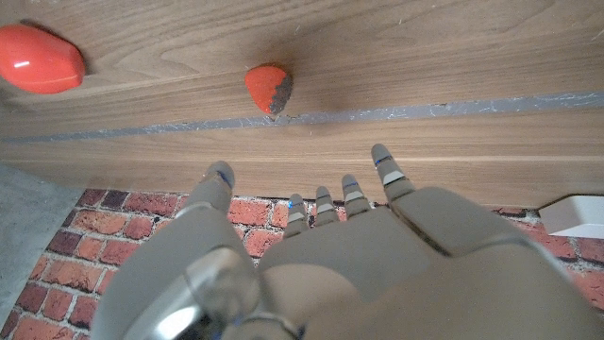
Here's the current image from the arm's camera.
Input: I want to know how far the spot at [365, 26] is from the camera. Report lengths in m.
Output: approximately 0.170m
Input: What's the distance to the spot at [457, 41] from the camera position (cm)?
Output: approximately 17.0cm
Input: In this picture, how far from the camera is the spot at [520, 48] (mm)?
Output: approximately 167mm
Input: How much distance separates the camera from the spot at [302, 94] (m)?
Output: approximately 0.239m
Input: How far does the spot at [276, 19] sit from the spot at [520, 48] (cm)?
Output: approximately 19.6cm
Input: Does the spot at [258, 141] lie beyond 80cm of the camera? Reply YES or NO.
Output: NO
